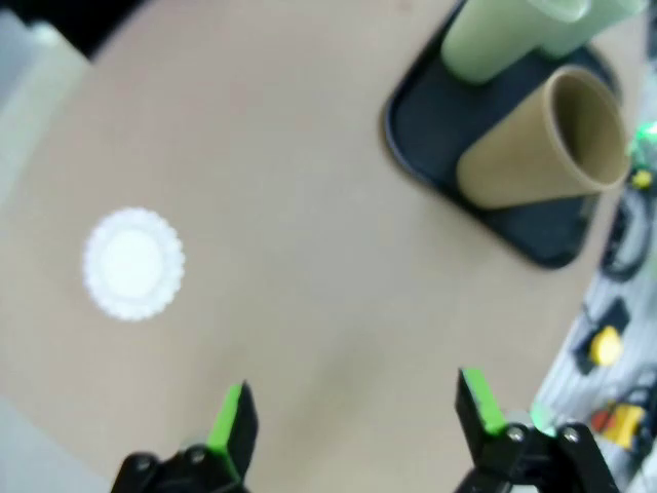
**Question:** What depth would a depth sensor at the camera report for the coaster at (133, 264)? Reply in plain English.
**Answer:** The scene depth at the coaster at (133, 264) is 12.1 inches.

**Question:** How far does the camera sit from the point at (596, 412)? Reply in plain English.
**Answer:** The range from the camera to the point at (596, 412) is 19.9 inches.

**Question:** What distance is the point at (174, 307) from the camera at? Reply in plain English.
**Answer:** The z-distance from the camera to the point at (174, 307) is 12.2 inches.

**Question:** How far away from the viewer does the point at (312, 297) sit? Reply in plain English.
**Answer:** The scene depth at the point at (312, 297) is 12.8 inches.

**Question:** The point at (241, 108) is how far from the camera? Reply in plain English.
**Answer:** From the viewpoint of this photo, the point at (241, 108) is 12.7 inches away.

